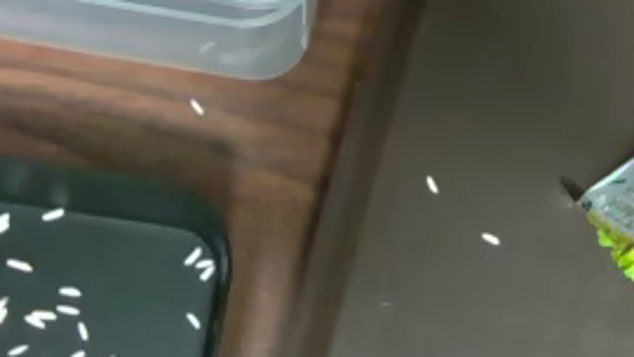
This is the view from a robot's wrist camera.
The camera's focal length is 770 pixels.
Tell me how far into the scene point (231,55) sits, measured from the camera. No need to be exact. Depth: 11 in.
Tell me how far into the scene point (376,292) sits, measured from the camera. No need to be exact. Depth: 11 in.
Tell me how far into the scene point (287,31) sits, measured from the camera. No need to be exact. Depth: 11 in.
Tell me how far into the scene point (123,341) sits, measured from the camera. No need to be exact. Depth: 11 in.
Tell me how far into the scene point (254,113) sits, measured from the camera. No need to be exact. Depth: 11 in.
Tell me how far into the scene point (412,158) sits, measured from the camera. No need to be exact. Depth: 11 in.
